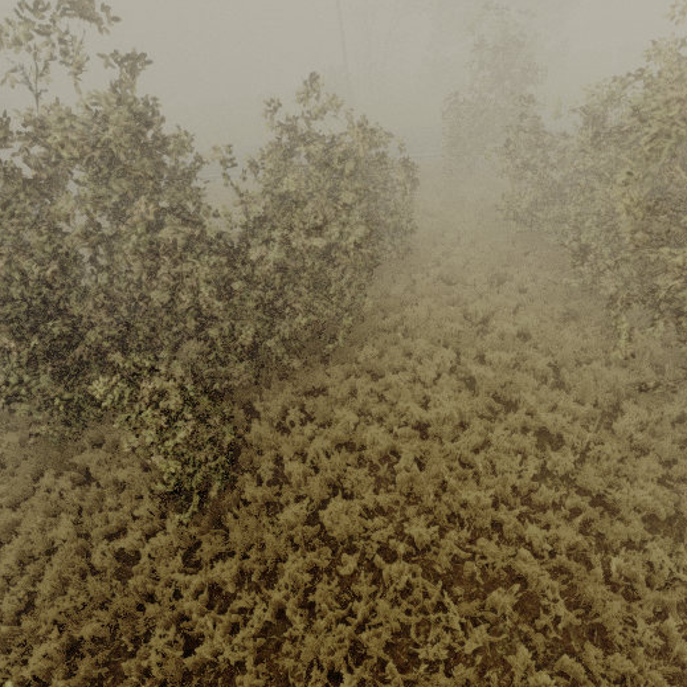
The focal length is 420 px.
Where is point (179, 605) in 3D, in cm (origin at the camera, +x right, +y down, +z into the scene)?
(-256, 412, 669)

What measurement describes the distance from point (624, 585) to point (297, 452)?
597cm

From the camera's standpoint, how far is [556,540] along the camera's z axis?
654 cm

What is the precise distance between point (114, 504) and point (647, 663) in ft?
30.0

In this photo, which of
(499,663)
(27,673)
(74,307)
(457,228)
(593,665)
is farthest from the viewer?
(457,228)

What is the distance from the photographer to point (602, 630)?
18.5ft

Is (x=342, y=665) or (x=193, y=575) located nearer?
(x=342, y=665)

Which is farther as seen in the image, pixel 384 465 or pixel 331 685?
pixel 384 465

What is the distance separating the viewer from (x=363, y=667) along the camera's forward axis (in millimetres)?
5772

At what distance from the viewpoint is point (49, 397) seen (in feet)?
27.6

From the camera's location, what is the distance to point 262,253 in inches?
375

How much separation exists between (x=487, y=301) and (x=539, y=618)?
7317 mm

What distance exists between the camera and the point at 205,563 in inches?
293

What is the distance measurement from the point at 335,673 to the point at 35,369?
7.39 metres

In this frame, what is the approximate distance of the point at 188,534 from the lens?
25.5 feet

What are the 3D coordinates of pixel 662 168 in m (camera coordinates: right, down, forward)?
(6.14, -3.35, 7.96)

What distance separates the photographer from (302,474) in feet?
27.1

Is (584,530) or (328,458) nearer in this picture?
(584,530)

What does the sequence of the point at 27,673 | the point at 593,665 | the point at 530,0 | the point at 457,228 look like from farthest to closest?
1. the point at 530,0
2. the point at 457,228
3. the point at 27,673
4. the point at 593,665

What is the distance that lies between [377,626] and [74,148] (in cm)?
864

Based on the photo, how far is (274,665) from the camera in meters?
6.05

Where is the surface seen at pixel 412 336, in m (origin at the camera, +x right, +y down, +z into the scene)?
(1.85, -0.17, 11.22)

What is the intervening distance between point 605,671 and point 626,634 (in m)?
0.53
